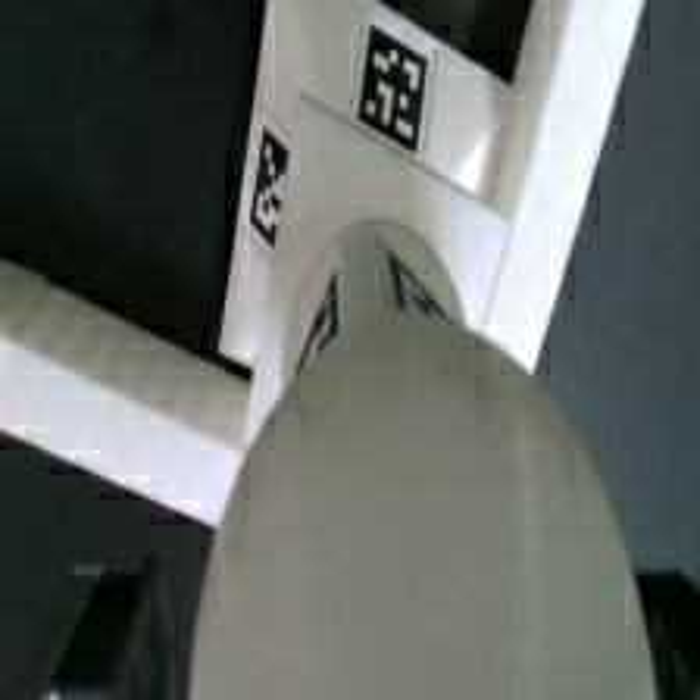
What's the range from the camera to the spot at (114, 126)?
It's 17.5 cm away.
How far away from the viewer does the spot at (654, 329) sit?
Its depth is about 20.3 cm.
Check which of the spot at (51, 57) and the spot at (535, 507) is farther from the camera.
That's the spot at (51, 57).
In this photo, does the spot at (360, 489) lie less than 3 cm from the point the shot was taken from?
no
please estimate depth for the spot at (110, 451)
Looks like 16.9 cm.
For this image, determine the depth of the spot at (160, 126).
Estimated at 17.6 cm.
